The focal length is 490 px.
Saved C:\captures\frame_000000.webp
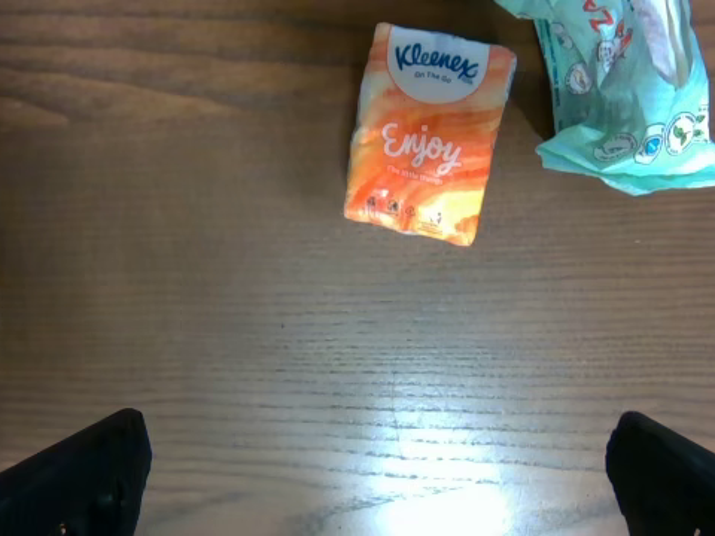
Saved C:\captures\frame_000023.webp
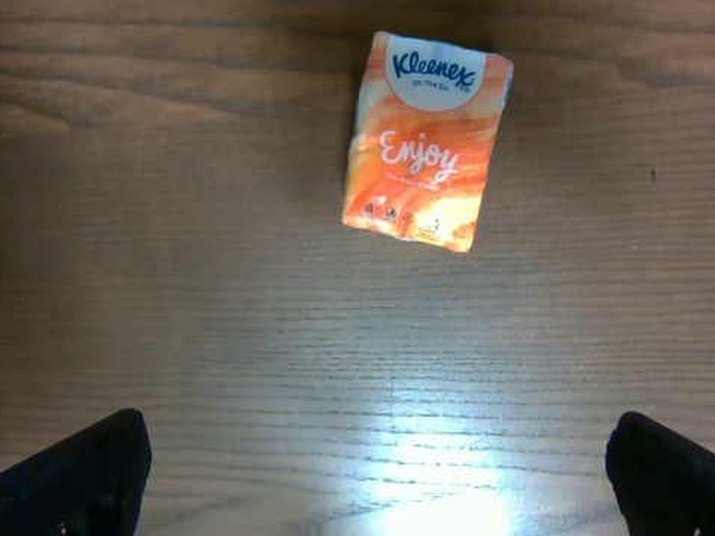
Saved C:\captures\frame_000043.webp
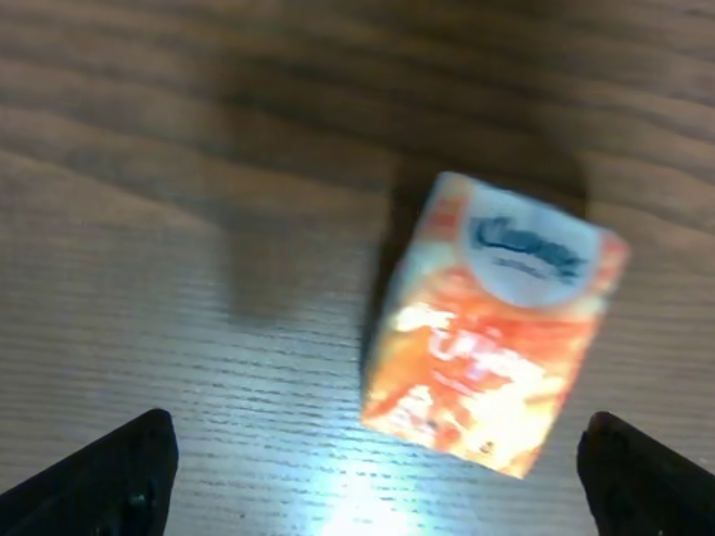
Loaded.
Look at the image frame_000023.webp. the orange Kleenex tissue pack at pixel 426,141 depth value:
176 millimetres
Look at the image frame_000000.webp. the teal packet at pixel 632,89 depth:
158 millimetres
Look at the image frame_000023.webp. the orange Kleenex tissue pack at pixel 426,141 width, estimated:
52 millimetres
